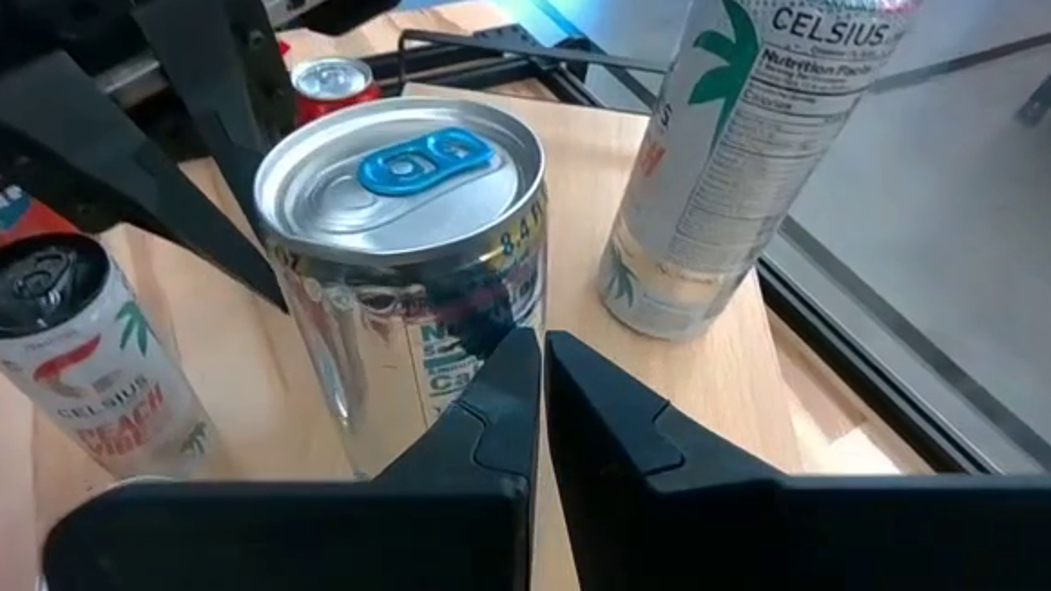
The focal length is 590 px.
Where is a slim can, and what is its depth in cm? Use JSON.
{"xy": [807, 2], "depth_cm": 14.1}
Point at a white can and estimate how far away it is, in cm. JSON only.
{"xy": [46, 309], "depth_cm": 22.6}
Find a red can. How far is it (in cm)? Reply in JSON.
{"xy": [336, 84], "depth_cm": 39.6}
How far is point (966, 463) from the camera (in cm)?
36.8
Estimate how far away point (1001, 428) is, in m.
1.362
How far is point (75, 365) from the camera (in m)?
0.236
